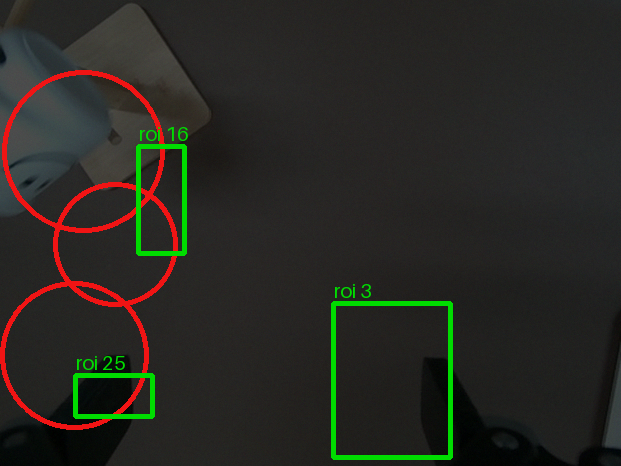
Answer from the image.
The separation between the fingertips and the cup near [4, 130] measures 21.9 cm.
